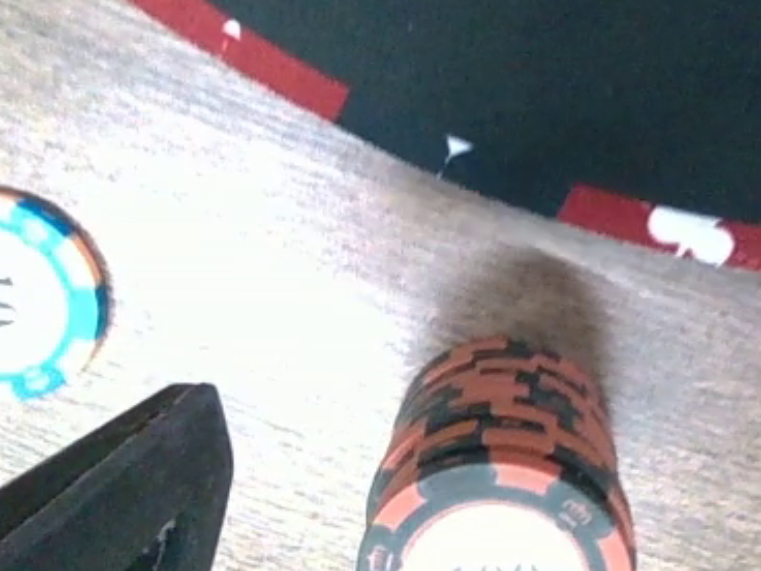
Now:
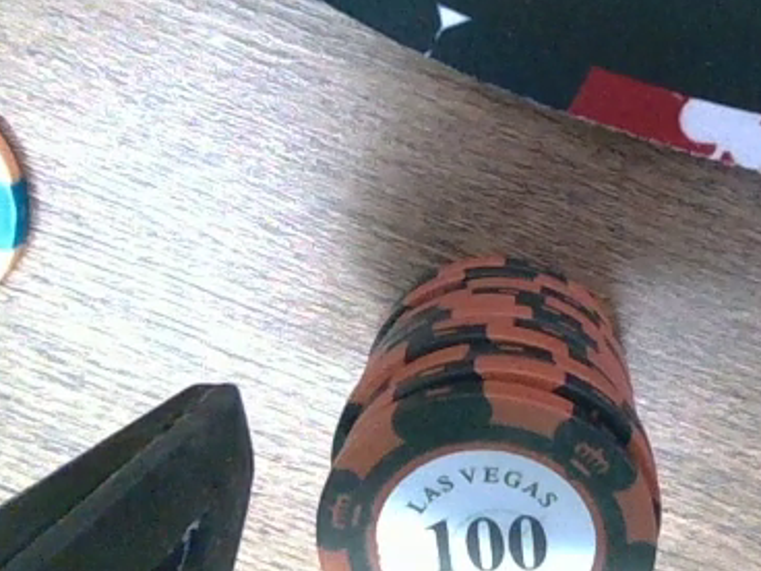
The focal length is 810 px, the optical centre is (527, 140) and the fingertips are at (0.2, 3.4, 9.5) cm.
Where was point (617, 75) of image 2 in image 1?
[596, 189]
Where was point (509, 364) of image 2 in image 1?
[509, 436]
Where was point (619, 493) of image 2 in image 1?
[600, 540]
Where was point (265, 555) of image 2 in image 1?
out of view
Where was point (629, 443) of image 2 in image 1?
[607, 500]
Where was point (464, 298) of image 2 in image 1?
[472, 378]
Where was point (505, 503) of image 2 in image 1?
[509, 551]
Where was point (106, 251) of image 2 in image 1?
[171, 341]
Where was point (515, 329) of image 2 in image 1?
[515, 406]
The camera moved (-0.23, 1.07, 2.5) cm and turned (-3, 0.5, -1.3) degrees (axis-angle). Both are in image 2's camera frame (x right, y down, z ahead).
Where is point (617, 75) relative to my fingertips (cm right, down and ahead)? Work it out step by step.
In image 1: (596, 189)
Lens distortion: small
With the camera's turn undone = (596, 189) rotated by (3, -0.5, 1.3) degrees = (588, 148)
Disparity in y = 148 - 75 = 73 px
Pixels from centre = 148 - 140 = 8 px
Depth = (focal length · move down - pixels from centre · move ahead) / disparity = (810 · 1.07 - 8 · 2.5) / 73 = (866.7 - 20) / 73 = 846.7 / 73 = 11.6 cm
Right of the camera = (x - centre x) · depth / focal length = (617 - 527) · 11.6 / 810 = 1.3 cm
Down from the camera = (y - centre y) · depth / focal length = (75 - 140) · 11.6 / 810 = -0.9 cm
Offset = (right, down, depth) - fingertips = (1.3, -0.9, 11.6) - (0.2, 3.4, 9.5) = (1.1, -4.3, 2.1) cm
Would closing now pinch that exact spot? no
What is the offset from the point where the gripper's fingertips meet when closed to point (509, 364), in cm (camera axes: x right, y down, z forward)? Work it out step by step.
In image 1: (509, 436)
Lens distortion: small, but the parallax is too slight for a reliable depth
Depth by eye ≈ 9.3 cm
Right of the camera = (x - centre x) · depth / focal length = (509 - 527) · 9.3 / 810 = -0.2 cm
Down from the camera = (y - centre y) · depth / focal length = (364 - 140) · 9.3 / 810 = 2.6 cm
Offset = (right, down, depth) - fingertips = (-0.2, 2.6, 9.3) - (0.2, 3.4, 9.5) = (-0.4, -0.8, -0.2) cm
Would closing now pinch that exact spot? yes
